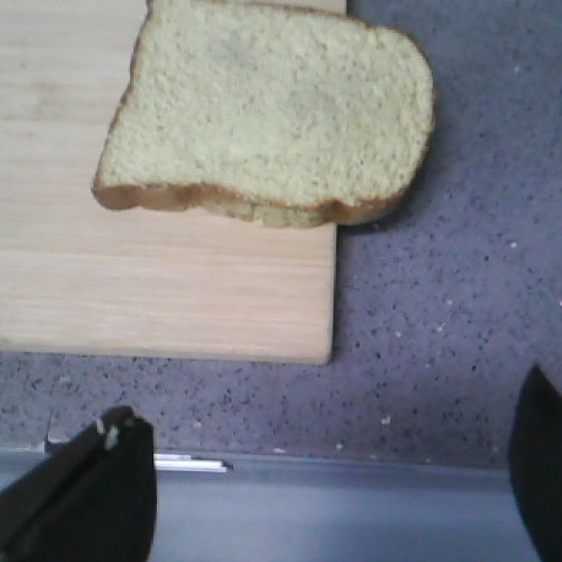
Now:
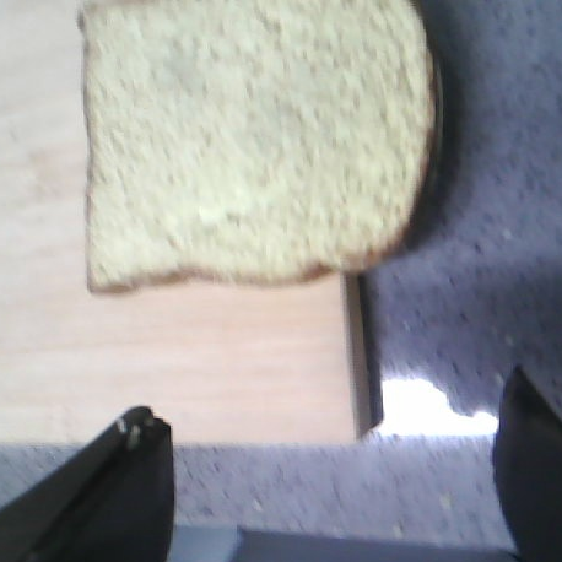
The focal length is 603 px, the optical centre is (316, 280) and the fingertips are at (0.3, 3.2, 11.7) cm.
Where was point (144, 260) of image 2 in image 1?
[165, 172]
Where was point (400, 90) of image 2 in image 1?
[412, 105]
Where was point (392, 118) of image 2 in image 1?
[404, 120]
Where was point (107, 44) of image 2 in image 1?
[169, 18]
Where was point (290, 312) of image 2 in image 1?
[284, 246]
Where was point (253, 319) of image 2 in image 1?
[247, 247]
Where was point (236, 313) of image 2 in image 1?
[231, 240]
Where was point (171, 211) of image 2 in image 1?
[202, 141]
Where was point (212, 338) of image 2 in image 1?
[201, 258]
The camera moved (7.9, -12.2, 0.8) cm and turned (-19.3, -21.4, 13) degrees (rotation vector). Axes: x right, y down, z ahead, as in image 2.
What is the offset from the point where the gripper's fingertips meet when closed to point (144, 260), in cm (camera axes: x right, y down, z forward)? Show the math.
Same point in image 1: (165, 172)
Lens distortion: small
Corrected for the turn = (165, 172) rotated by (19.3, 21.4, -13) degrees = (343, -38)
Parallax in y = -38 − 260 = -298 px
Pixels from centre = -38 − 280 = -318 px
Depth = (focal length × move down − pixels from centre × move ahead) ÷ parallax = (603 × (-12.2) − (-318) × 0.8) ÷ (-298) = (-7356.6 − (-254.4)) ÷ (-298) = -7102.2 ÷ (-298) = 23.8 cm
Right of the camera = (x − centre x) × depth ÷ focal length = (144 − 316) × 23.8 ÷ 603 = -6.8 cm
Down from the camera = (y − centre y) × depth ÷ focal length = (260 − 280) × 23.8 ÷ 603 = -0.8 cm
From the fingertips = (right, down, depth) − fingertips = (-6.8, -0.8, 23.8) − (0.3, 3.2, 11.7) = (-7.1, -4.0, 12.1) cm
Between the fingers? no
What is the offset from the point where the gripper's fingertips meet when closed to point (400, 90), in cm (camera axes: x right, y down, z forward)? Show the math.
Same point in image 1: (412, 105)
Lens distortion: small
Corrected for the turn = (412, 105) rotated by (19.3, 21.4, -13) degrees = (630, -257)
Parallax in y = -257 − 90 = -347 px
Pixels from centre = -257 − 280 = -537 px
Depth = (focal length × move down − pixels from centre × move ahead) ÷ parallax = (603 × (-12.2) − (-537) × 0.8) ÷ (-347) = (-7356.6 − (-429.6)) ÷ (-347) = -6927 ÷ (-347) = 20.0 cm
Right of the camera = (x − centre x) × depth ÷ focal length = (400 − 316) × 20.0 ÷ 603 = 2.8 cm
Down from the camera = (y − centre y) × depth ÷ focal length = (90 − 280) × 20.0 ÷ 603 = -6.3 cm
From the fingertips = (right, down, depth) − fingertips = (2.8, -6.3, 20.0) − (0.3, 3.2, 11.7) = (2.5, -9.5, 8.3) cm
Between the fingers? no
